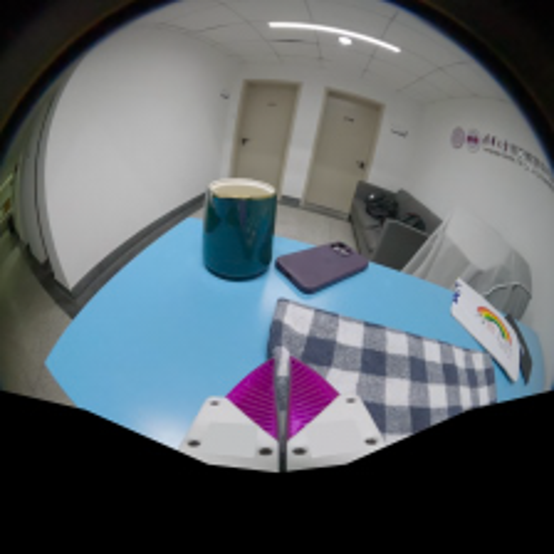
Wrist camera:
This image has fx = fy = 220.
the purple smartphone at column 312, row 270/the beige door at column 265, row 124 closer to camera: the purple smartphone
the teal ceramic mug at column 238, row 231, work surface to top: 12.0 cm
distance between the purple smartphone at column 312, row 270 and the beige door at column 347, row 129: 358.5 cm
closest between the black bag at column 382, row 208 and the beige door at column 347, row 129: the black bag
